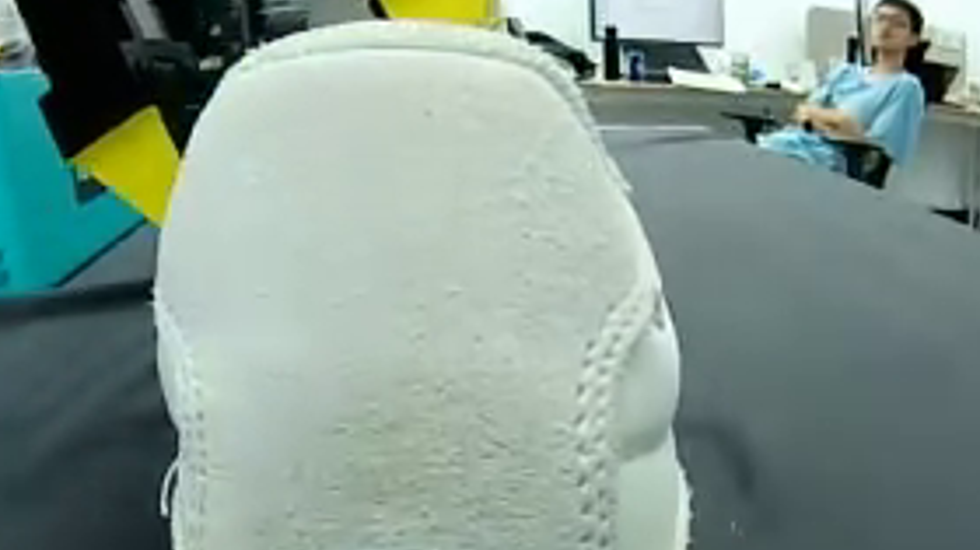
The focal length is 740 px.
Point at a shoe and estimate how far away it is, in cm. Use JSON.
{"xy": [414, 320], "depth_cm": 7.6}
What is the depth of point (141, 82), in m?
0.132
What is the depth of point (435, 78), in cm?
7.7
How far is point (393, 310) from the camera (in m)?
0.076
